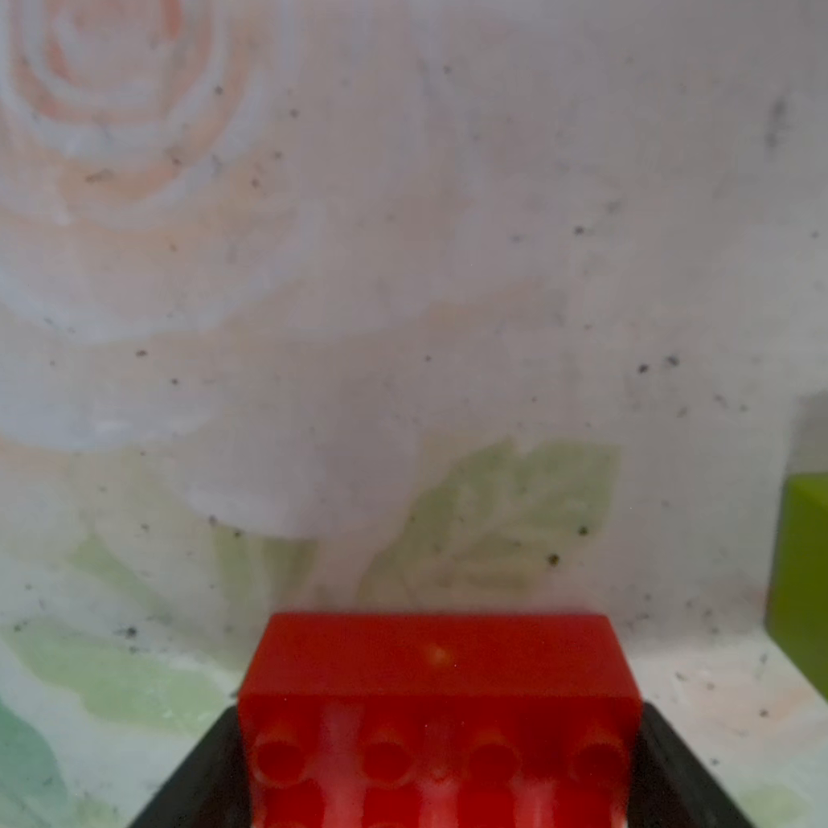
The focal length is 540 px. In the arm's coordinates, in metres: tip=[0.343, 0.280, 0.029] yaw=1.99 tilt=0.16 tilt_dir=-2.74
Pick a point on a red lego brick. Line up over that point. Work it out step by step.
Red lego brick: pixel (431, 731)
Going straight down, the gripper lands at: (444, 727)
Offset right in the image ≈ -0.002 m
Offset up in the image ≈ 0.010 m
Image right, in the arm's axes = (cos(yaw), sin(yaw)) = (cos(1.99), sin(1.99)) = (-0.407, 0.913)
Image up, in the arm's axes = (-sin(yaw), cos(yaw)) = (-0.913, -0.407)
Move = offset right · image right + offset up · image up = -0.002 · (-0.407, 0.913) + 0.010 · (-0.913, -0.407) = (-0.008, -0.006) m
Goal = tip + move = (0.343, 0.280) + (-0.008, -0.006) = (0.335, 0.274) m
Distance to move = √((-0.008)² + (-0.006)²) = 0.010 m
Lined up before moving (within 0.02 m)? 0.010 < 0.02, so yes
